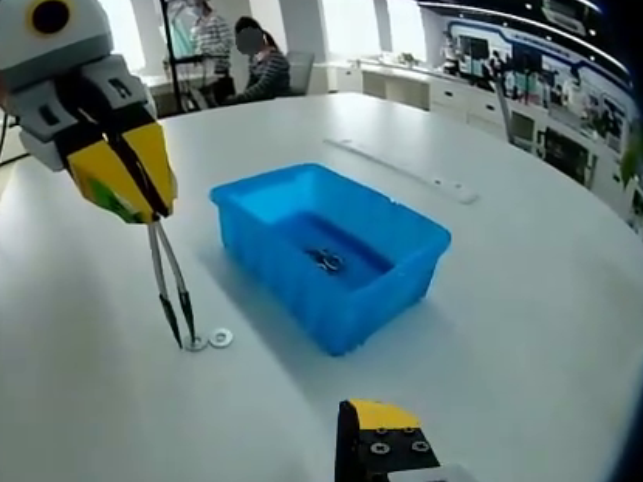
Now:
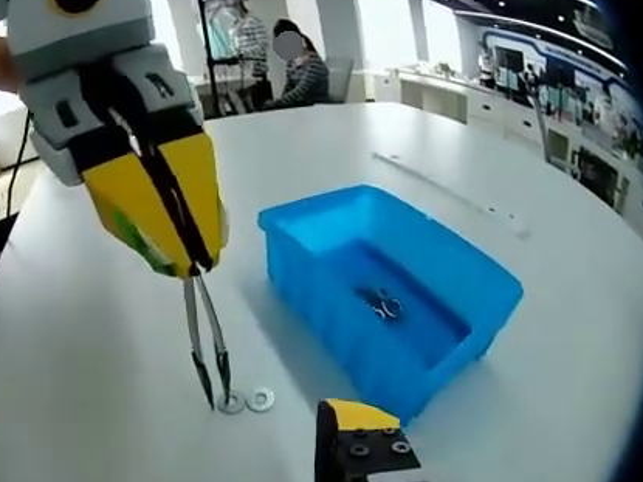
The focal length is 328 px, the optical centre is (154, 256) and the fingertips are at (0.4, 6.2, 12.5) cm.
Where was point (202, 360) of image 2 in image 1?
[168, 298]
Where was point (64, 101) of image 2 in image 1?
[45, 105]
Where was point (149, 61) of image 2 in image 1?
[110, 69]
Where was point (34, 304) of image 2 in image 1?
[17, 290]
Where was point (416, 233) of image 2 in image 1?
[352, 199]
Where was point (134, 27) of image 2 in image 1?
[96, 41]
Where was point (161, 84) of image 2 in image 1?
[121, 87]
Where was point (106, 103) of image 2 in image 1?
[77, 104]
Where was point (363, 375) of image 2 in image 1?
[308, 316]
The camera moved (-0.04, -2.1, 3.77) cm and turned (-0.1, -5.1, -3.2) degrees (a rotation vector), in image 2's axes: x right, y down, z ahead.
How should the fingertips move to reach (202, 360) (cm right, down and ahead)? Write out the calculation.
In image 1: (168, 298)
Lens distortion: small
Without the rotation = (168, 298) rotated by (0.1, 5.1, 3.2) degrees = (195, 299)
Shift in y = 299 - 360 = -61 px
Pixels from centre = 299 - 256 = 43 px
Depth = (focal length · move down - pixels from centre · move ahead) / shift = (328 · (-2.1) - 43 · 3.77) / (-61) = (-688.8 - 162.11) / (-61) = -850.91 / (-61) = 13.9 cm
Right of the camera ≈ 2.2 cm
Down from the camera ≈ 4.6 cm
From the fingertips = (right, down, depth) - fingertips = (2.2, 4.6, 13.9) - (0.4, 6.2, 12.5) = (1.8, -1.6, 1.4) cm
If I closed now, would that point be between the fingertips? maybe
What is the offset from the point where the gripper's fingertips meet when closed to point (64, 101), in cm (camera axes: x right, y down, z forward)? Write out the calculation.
In image 1: (45, 105)
Lens distortion: too large to triangulate
Estimated depth ≈ 13.8 cm
Right of the camera ≈ -4.2 cm
Down from the camera ≈ -7.3 cm
From the fingertips = (right, down, depth) - fingertips = (-4.2, -7.3, 13.8) - (0.4, 6.2, 12.5) = (-4.6, -13.5, 1.3) cm
If I closed now, would that point be between the fingertips? no
